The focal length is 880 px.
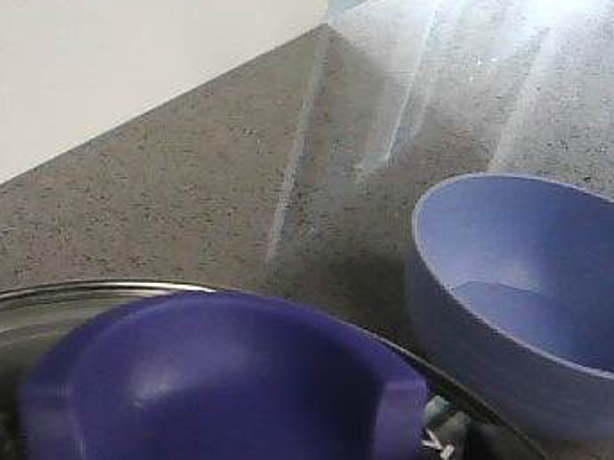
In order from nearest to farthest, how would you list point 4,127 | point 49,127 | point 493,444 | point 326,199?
point 493,444 < point 4,127 < point 49,127 < point 326,199

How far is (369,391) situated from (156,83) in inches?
18.50

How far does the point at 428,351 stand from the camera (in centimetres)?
40.4

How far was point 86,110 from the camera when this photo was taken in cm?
50.3

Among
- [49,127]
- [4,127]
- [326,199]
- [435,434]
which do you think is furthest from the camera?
[326,199]

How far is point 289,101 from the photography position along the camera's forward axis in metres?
0.62

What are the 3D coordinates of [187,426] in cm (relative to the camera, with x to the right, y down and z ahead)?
(-1.5, 2.5, 11.3)

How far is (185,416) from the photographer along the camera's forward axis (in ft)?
0.37

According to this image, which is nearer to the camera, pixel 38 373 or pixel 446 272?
pixel 38 373

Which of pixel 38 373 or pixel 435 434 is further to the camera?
pixel 435 434

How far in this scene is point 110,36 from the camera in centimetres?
49.1

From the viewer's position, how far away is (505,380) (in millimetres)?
368

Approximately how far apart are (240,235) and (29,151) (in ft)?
0.41

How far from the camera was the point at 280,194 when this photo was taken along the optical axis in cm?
51.9

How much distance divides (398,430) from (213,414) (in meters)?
0.02

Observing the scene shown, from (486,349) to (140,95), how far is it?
0.945 ft

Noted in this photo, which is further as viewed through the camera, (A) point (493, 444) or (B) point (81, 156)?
(B) point (81, 156)

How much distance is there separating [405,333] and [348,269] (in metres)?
0.05

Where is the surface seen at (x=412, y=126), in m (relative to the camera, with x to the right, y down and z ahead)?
(0.074, -0.073, 0.629)

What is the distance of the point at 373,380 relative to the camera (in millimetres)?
117

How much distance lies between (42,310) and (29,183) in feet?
0.92

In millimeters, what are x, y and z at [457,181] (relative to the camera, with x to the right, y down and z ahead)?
(73, -24, 435)

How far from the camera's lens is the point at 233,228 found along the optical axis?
478mm
